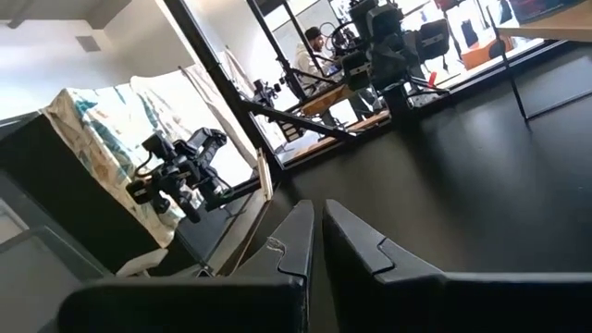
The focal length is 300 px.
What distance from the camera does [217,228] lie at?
10.842 feet

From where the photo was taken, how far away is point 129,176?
246.7 cm

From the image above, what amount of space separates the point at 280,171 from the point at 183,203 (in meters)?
0.283

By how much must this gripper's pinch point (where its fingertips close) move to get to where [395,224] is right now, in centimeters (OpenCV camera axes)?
(12.5, 6.0, 29.5)

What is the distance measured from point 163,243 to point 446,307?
113.71 inches

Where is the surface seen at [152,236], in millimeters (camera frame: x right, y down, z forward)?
(-1226, 608, 2582)

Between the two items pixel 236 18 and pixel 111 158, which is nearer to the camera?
pixel 111 158

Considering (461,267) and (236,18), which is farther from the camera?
(236,18)

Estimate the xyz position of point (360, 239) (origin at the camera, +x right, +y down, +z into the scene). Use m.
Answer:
(0.016, 0.018, 0.075)

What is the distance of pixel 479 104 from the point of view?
597 mm

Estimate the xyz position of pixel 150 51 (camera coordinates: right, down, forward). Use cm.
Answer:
(-179.7, -142.9, 372.9)

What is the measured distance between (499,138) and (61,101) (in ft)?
9.347

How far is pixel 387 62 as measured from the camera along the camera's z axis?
0.536m

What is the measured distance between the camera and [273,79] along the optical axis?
2.315 metres

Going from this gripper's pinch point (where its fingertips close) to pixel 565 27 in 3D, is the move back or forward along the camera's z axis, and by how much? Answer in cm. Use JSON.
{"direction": "forward", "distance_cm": 16.8}

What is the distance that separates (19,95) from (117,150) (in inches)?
51.46

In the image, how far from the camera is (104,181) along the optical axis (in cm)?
244.2

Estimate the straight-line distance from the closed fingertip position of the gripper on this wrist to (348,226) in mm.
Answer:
27

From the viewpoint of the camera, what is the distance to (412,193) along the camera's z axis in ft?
1.459

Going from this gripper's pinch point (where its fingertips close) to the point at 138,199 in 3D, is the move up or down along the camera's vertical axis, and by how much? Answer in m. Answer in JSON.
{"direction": "down", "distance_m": 0.070}

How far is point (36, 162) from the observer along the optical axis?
7.796 ft

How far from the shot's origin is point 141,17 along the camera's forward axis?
11.860 feet

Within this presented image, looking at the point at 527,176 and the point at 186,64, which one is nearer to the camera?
the point at 527,176

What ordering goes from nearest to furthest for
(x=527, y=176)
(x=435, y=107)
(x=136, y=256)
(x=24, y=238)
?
(x=527, y=176)
(x=435, y=107)
(x=24, y=238)
(x=136, y=256)

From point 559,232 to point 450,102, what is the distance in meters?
0.474

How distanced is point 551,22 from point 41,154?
307.4 centimetres

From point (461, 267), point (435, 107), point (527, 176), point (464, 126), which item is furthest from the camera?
point (435, 107)
